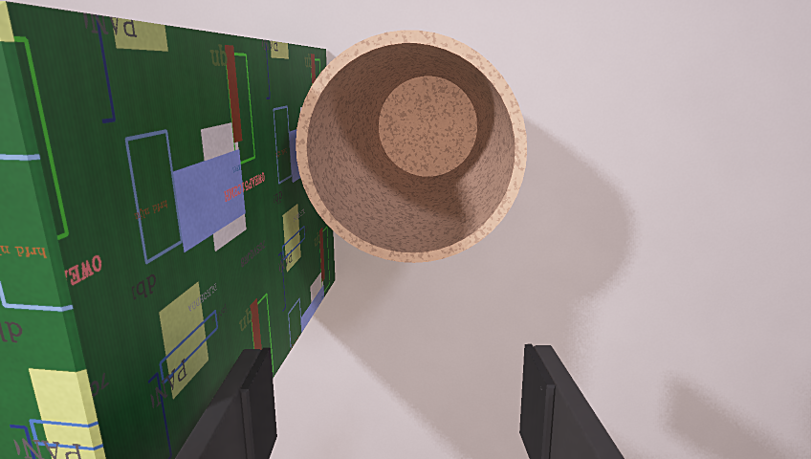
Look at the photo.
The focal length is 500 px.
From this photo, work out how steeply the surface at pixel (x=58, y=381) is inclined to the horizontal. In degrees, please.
0 deg.
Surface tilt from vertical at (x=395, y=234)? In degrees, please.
4 deg.
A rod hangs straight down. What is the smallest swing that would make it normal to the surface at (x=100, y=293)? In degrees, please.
90 deg.
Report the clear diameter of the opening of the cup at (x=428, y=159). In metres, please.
0.049m.
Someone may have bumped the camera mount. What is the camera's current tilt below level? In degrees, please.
71 deg.
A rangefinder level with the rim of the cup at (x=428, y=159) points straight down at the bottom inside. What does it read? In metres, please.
0.057m.
